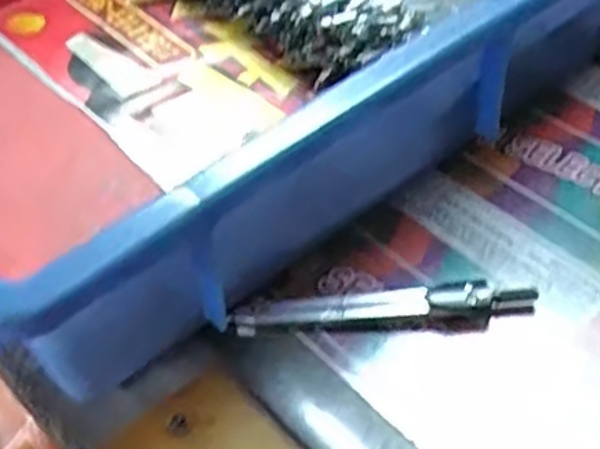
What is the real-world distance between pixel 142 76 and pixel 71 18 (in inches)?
2.69

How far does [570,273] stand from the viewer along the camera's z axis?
32.0 centimetres

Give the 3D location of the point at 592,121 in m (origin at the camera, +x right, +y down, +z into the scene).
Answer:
(0.136, -0.048, 0.378)

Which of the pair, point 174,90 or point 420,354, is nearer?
point 420,354

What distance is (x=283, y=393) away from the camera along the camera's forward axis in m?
0.29

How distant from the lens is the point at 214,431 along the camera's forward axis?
283 millimetres

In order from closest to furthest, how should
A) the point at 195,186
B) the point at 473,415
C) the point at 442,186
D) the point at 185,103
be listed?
the point at 195,186 < the point at 473,415 < the point at 442,186 < the point at 185,103

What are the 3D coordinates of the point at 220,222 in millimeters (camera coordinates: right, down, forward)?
(-25, -1, 261)

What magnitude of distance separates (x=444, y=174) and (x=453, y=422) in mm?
122

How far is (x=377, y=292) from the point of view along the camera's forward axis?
31.9 centimetres

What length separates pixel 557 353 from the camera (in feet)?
0.98

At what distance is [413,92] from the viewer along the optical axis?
11.96 inches

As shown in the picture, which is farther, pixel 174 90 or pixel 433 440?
pixel 174 90

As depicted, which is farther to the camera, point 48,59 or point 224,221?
point 48,59

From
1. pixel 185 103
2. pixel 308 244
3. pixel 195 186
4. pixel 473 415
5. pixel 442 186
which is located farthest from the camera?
pixel 185 103

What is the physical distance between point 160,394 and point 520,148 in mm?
193

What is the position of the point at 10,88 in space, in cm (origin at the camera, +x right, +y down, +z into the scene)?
(-14.0, -6.6, 40.6)

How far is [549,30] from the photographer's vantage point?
35.9cm

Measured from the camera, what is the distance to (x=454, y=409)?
0.28 m

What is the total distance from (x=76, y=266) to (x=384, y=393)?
0.12 m

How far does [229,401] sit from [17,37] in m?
0.26

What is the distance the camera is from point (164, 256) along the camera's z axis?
0.827 feet

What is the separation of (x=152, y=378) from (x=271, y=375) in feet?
0.14
